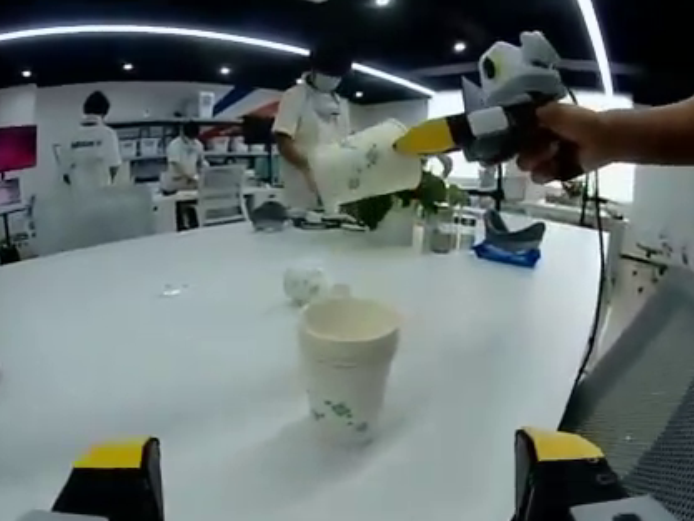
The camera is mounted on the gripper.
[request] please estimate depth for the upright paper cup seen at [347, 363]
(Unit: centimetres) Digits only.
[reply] 22.0
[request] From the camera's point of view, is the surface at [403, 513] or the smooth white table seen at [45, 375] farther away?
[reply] smooth white table seen at [45, 375]
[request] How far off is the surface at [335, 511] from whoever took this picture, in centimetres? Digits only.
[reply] 18.9
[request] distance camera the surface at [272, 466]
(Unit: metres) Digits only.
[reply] 0.226
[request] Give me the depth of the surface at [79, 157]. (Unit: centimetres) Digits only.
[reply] 174.3
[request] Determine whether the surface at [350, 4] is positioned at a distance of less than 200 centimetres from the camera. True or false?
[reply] false
